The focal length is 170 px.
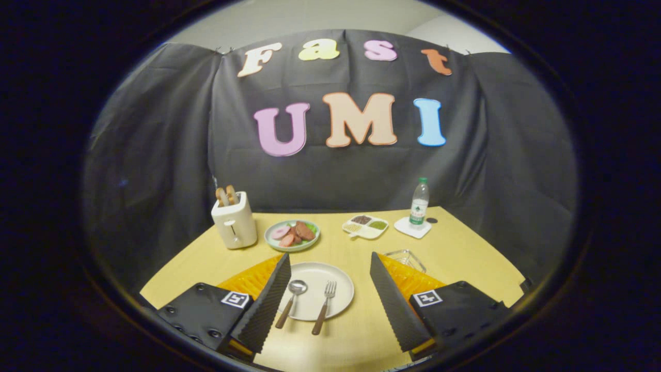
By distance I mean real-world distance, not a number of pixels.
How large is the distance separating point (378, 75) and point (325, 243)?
0.957 metres

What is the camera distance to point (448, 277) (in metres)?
0.331

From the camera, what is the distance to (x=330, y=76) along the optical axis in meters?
0.677

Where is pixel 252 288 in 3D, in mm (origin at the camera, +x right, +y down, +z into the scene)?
(-51, 68, 81)

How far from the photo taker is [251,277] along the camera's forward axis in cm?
9.4

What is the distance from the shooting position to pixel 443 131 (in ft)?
2.408

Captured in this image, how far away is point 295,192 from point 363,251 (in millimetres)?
522

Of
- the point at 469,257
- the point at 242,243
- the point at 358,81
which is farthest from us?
the point at 358,81

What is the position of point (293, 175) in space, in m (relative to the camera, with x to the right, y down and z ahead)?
(-0.209, -0.101, 0.858)

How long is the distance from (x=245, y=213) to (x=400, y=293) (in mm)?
580

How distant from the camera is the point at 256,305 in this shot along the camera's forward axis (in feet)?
0.204

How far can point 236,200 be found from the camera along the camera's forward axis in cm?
57.9

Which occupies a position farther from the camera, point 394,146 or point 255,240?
point 394,146

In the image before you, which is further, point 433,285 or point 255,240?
point 255,240

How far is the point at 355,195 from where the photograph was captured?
87.6 centimetres

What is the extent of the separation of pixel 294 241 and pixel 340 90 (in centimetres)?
81.3

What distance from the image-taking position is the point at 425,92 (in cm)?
66.9

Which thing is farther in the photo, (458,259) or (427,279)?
(458,259)

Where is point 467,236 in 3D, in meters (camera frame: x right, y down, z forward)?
(0.548, 0.207, 0.511)

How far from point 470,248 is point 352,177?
659 mm

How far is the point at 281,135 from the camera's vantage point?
2.601 feet

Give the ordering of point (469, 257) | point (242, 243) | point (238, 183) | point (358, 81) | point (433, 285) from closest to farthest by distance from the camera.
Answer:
point (433, 285) < point (469, 257) < point (242, 243) < point (358, 81) < point (238, 183)

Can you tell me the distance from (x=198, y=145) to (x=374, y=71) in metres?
1.163
